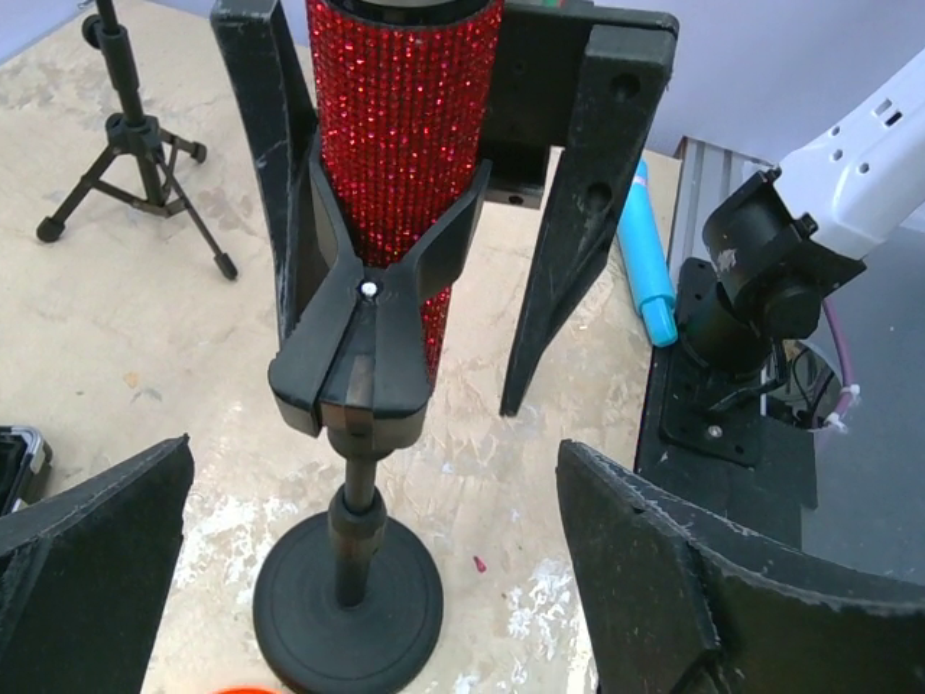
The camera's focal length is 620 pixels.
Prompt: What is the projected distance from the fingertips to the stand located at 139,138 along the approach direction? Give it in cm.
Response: Approx. 33.9 cm

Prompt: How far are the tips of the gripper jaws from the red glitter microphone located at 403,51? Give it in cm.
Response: Approx. 8.8 cm

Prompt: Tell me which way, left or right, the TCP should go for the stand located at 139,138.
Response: Left

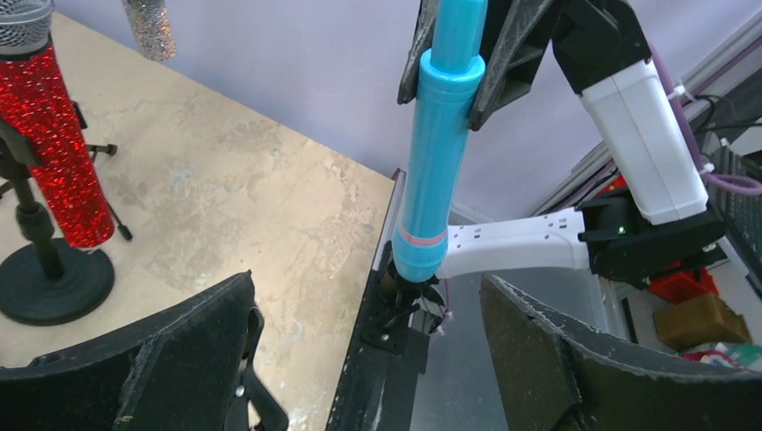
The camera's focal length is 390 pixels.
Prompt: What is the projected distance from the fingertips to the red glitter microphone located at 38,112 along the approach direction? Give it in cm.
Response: Approx. 14.0 cm

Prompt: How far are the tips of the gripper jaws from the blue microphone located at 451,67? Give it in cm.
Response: Approx. 10.8 cm

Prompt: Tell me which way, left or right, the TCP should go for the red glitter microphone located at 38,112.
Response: Left

